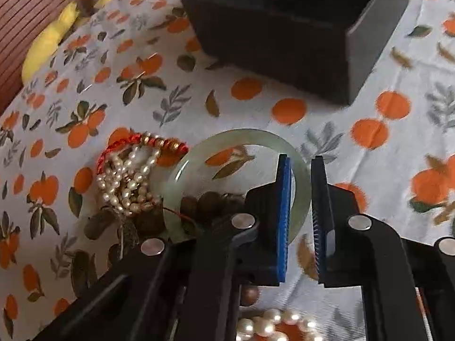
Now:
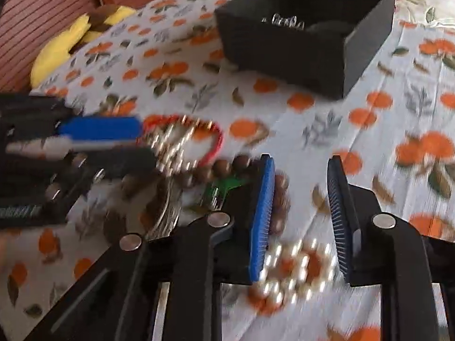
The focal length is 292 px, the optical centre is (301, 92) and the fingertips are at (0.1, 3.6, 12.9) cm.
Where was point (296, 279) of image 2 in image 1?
out of view
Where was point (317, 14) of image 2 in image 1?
out of view
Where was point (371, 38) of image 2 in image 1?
[384, 15]
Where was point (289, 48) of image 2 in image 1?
[274, 36]
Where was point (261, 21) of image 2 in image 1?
[230, 6]
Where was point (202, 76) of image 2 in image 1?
[175, 76]
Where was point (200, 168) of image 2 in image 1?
[163, 206]
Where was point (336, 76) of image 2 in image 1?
[337, 73]
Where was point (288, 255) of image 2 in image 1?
[262, 331]
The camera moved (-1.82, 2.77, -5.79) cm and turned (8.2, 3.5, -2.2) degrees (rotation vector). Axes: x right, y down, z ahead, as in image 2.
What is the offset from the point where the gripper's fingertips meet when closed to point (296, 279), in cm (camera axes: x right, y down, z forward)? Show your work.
Match in image 1: out of view, so can't triangulate
Estimated depth ~ 12.3 cm
Right of the camera ~ -0.2 cm
Down from the camera ~ 9.2 cm
From the fingertips = (right, down, depth) - fingertips = (-0.2, 9.2, 12.3) - (0.1, 3.6, 12.9) = (-0.3, 5.6, -0.6) cm
Between the fingers? no
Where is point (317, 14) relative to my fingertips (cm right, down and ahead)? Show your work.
Match in image 1: out of view, so can't triangulate
Estimated depth ~ 32.7 cm
Right of the camera ~ 1.9 cm
Down from the camera ~ -9.0 cm
From the fingertips = (right, down, depth) - fingertips = (1.9, -9.0, 32.7) - (0.1, 3.6, 12.9) = (1.8, -12.6, 19.8) cm
Between the fingers? no
